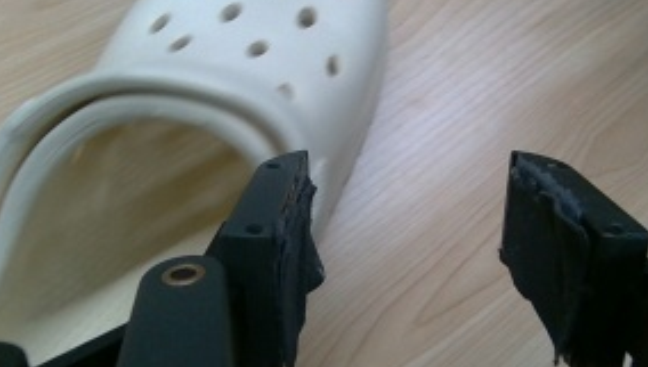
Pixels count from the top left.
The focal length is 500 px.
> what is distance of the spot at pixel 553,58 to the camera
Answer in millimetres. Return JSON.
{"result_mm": 252}
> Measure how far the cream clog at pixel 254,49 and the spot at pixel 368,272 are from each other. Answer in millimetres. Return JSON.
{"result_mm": 100}
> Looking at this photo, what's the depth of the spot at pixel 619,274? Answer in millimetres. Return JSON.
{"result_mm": 71}
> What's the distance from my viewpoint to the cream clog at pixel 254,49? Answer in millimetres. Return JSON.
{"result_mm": 169}
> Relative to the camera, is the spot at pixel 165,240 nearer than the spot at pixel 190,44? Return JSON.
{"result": false}
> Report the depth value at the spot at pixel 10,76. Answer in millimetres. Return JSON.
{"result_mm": 231}
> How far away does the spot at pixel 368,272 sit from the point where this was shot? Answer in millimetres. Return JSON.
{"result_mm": 207}
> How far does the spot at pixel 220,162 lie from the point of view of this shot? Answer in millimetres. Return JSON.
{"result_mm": 220}
